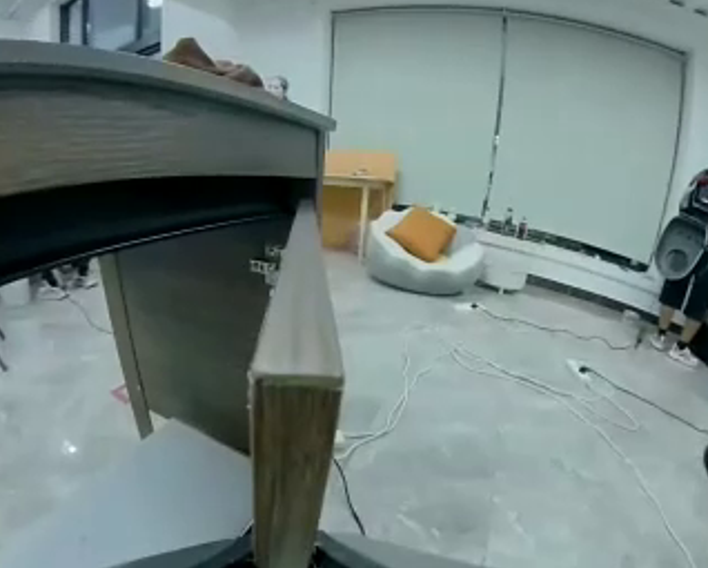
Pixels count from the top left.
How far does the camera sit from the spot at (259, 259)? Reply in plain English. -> About 42.5cm from the camera.
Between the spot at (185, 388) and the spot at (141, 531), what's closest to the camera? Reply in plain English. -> The closer one is the spot at (141, 531).
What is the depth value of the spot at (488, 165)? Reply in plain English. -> That's 322.1cm.
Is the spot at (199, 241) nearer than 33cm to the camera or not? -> no
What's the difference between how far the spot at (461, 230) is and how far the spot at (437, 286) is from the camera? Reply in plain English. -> Roughly 41.0cm.
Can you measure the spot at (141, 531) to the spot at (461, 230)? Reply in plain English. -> Estimated: 282.2cm.
